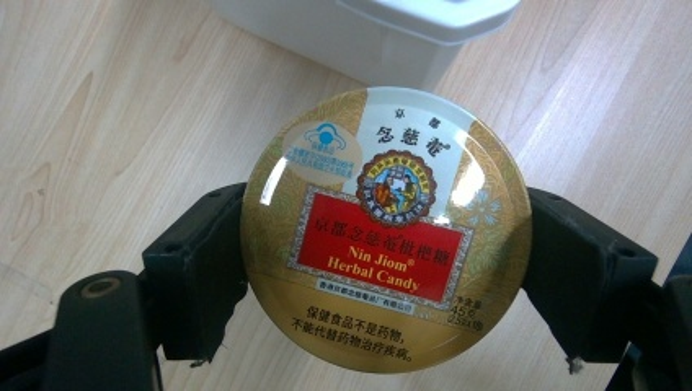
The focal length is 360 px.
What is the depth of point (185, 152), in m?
0.243
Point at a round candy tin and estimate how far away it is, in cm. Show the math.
Location: (385, 228)
Endpoints: (242, 230), (529, 230)
Span in the image = 529 - 242 = 287 px
True span ≈ 6.9 cm
Depth = focal length * true span / span in the image = 360 * 6.9 / 287 = 8.7 cm
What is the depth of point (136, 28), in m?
0.247
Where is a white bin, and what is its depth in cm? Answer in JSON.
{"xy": [390, 41], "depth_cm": 15.3}
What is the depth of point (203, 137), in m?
0.242
